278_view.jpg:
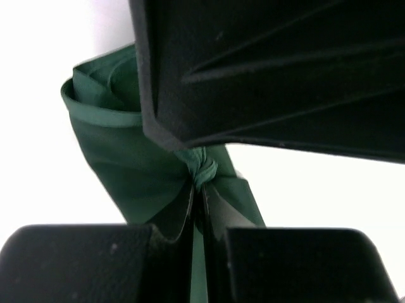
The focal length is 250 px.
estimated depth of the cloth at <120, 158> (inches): 4.8
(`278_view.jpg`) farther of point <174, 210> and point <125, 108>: point <125, 108>
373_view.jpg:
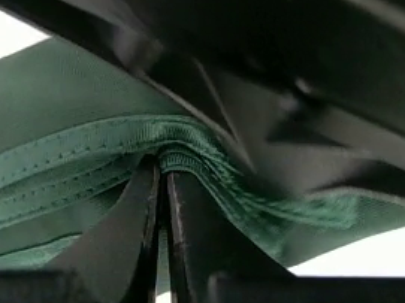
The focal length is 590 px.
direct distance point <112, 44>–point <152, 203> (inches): 1.9
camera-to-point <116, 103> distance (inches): 5.8
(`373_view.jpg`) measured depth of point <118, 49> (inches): 3.0
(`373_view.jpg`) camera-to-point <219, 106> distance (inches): 4.0
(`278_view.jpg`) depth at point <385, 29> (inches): 1.4
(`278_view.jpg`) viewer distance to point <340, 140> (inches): 2.0
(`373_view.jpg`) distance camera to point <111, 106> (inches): 5.8
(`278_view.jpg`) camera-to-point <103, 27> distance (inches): 5.0
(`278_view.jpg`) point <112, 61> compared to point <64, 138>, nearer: point <112, 61>
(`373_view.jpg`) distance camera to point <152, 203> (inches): 4.5
